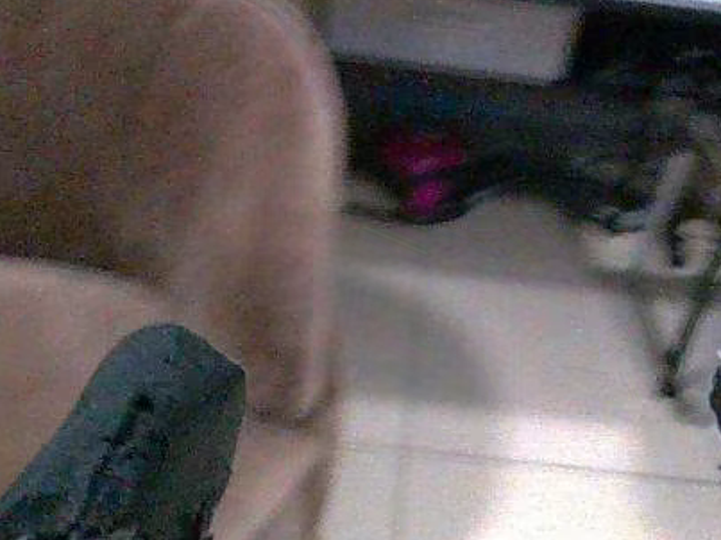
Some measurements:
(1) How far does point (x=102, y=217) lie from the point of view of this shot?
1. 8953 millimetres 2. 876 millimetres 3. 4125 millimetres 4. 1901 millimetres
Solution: 2
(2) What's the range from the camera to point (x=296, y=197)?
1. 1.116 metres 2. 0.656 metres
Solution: 2
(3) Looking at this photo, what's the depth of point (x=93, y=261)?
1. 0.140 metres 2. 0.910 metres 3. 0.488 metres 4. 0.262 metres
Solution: 2
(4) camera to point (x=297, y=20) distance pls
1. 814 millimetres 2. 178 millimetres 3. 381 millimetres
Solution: 1
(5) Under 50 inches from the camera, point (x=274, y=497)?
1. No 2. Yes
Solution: 2
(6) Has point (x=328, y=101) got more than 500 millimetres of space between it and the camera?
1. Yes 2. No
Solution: 1
